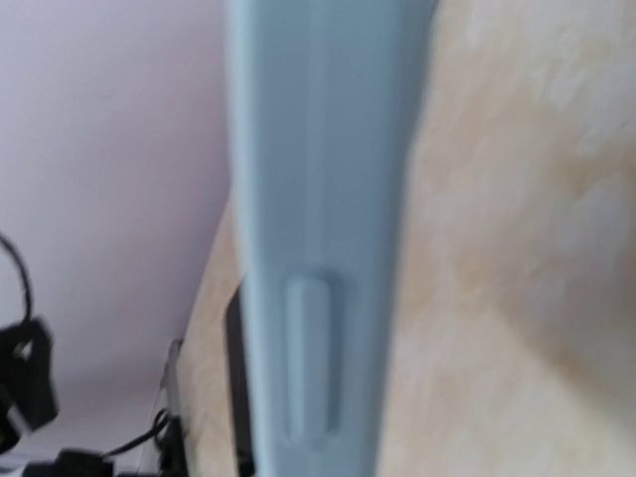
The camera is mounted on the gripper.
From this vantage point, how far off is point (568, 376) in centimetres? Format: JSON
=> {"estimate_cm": 13.7}
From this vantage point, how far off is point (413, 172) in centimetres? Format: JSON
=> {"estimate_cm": 23.2}
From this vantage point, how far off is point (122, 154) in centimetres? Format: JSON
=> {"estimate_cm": 51.7}
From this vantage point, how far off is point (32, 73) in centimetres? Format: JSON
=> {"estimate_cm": 44.9}
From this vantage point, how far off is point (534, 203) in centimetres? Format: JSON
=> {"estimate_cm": 16.3}
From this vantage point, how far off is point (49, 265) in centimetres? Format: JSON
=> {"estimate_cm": 54.6}
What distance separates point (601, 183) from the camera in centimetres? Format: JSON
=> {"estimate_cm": 14.0}
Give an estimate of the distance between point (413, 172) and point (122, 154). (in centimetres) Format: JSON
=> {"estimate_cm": 38.4}
